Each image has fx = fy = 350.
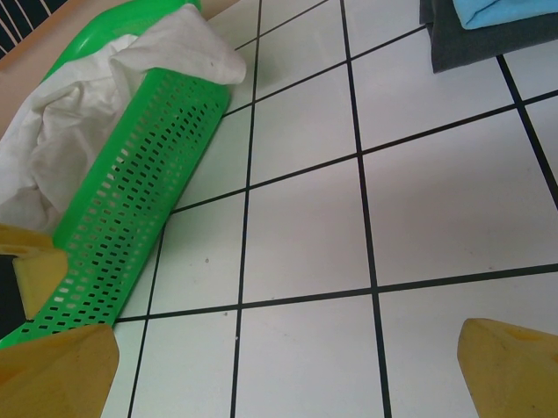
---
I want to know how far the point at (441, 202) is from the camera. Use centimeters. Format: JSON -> {"answer_cm": 20.7}
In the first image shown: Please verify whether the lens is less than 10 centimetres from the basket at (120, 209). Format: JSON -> {"answer": false}
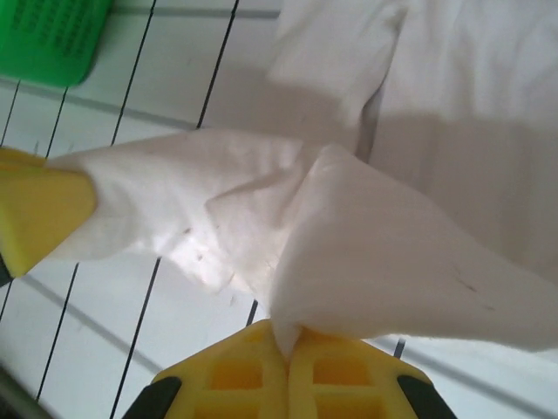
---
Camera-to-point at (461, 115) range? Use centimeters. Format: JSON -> {"answer_cm": 20.1}
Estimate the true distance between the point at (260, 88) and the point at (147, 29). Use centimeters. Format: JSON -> {"answer_cm": 15.3}
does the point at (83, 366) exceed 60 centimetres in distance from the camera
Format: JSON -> {"answer": false}
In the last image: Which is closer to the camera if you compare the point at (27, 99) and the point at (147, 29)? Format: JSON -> {"answer": "point at (147, 29)"}
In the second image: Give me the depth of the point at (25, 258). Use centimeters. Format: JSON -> {"answer_cm": 11.1}
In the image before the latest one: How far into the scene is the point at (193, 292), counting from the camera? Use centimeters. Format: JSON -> {"answer_cm": 28.1}
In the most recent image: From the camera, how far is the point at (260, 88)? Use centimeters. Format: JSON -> {"answer_cm": 26.5}
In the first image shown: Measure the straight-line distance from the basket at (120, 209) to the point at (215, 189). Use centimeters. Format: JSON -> {"answer_cm": 8.3}
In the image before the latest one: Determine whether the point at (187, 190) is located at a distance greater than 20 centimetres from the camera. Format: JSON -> {"answer": true}
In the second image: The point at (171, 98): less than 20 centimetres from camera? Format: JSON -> {"answer": false}
